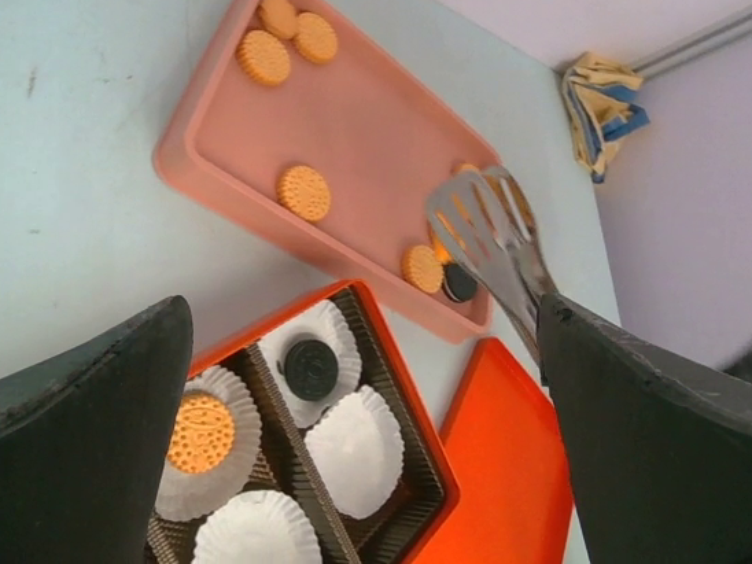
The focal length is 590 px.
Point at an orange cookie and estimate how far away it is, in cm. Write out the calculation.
Location: (262, 56)
Edge pixels: (243, 37), (285, 79)
Apparent span = √((285 - 243)² + (79 - 37)²) = 59 px
Actual span ≈ 4.6 cm
Depth = focal length × actual span / apparent span = 590 × 4.6 / 59 = 46.0 cm
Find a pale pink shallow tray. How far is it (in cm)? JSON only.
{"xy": [351, 121], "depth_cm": 55.7}
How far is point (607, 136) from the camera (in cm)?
93.4
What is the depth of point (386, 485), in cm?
47.0
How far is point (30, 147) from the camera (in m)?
0.369
